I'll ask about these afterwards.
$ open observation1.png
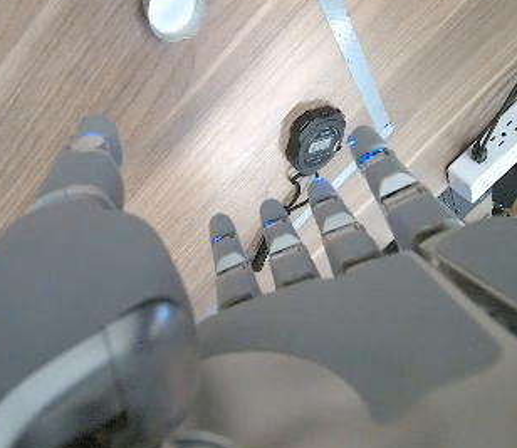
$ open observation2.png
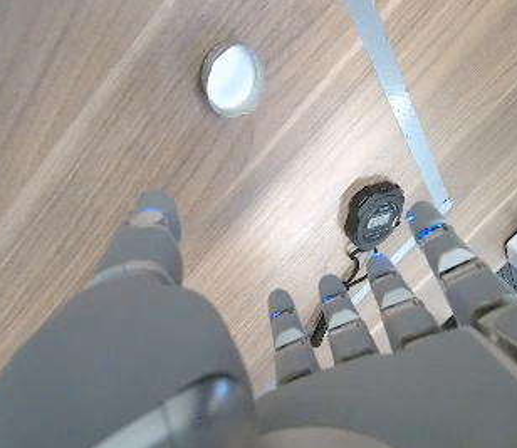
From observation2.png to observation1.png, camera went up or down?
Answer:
Down.
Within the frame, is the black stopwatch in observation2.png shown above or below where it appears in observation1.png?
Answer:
Below.
